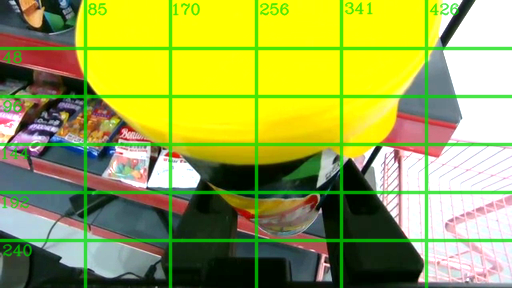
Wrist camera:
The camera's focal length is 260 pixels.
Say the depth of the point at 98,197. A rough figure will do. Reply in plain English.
Somewhere near 1.05 meters.

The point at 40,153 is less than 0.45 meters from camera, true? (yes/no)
no

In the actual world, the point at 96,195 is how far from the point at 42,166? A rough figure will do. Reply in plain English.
That's roughly 0.35 meters.

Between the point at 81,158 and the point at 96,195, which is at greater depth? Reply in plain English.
Probably the point at 96,195.

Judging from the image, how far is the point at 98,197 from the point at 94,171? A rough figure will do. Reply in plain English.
About 0.42 meters, straight-line.

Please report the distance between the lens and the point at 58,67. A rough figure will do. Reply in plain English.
The camera is 0.35 meters from the point at 58,67.

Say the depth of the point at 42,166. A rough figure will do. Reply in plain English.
0.73 meters.

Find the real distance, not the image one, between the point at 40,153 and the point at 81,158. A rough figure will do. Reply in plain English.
0.12 meters or so.

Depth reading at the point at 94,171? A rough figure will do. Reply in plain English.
It's about 0.70 meters away.

